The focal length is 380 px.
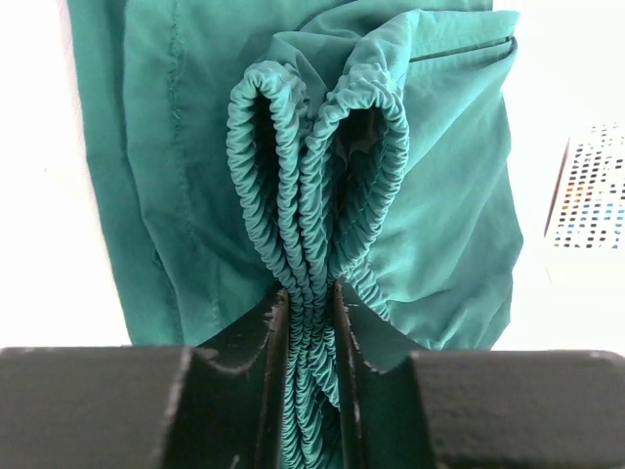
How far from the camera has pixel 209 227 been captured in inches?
5.29

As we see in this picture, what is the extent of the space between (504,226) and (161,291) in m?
0.212

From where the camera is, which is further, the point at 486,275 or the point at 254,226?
the point at 486,275

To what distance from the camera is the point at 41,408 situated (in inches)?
1.22

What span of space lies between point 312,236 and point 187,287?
0.050 meters

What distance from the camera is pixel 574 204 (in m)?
0.540

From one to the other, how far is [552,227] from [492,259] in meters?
0.387

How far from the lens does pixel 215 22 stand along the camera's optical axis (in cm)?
12.7

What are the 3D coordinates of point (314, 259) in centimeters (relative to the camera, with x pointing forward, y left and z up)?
(12.0, -0.1, -0.7)

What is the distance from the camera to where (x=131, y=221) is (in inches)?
4.88

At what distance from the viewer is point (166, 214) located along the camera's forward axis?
0.126 metres

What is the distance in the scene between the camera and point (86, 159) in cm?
11.8

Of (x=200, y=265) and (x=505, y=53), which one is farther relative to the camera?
(x=505, y=53)

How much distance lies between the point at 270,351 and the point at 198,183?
7.4 cm

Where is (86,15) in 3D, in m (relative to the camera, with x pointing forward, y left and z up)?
(0.111, 0.066, 0.065)

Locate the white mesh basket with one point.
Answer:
(591, 191)

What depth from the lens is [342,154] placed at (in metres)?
0.130

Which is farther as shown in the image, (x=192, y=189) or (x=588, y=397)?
(x=192, y=189)
